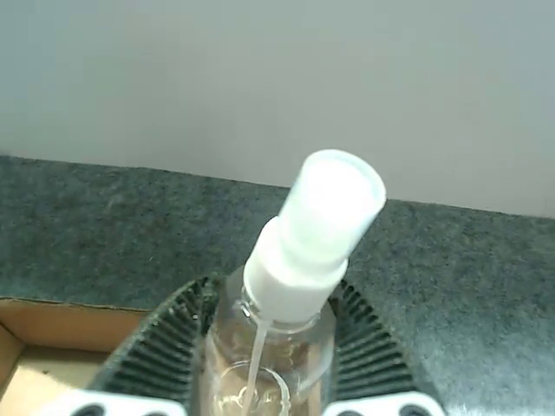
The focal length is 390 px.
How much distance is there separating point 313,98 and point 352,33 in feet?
0.146

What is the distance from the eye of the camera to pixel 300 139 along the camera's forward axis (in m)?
0.263

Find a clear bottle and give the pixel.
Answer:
(287, 354)

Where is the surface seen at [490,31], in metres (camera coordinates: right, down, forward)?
(0.105, -0.092, 0.203)

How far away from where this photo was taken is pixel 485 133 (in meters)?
0.251

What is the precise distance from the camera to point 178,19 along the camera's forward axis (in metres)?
0.208

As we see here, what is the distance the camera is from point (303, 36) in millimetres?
211

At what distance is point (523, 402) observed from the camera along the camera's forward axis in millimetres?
208

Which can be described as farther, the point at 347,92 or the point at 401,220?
the point at 401,220

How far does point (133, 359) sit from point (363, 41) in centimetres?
19.1

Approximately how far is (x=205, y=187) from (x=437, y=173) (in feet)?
0.550

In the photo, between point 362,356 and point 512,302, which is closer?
point 362,356

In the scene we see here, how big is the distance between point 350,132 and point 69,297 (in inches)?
7.71

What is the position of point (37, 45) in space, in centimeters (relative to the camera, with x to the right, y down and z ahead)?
(-14.3, -9.3, 22.4)

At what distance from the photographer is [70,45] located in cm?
22.2

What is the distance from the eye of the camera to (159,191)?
27.9 cm

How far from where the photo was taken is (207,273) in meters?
0.239

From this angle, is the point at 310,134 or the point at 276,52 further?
the point at 310,134
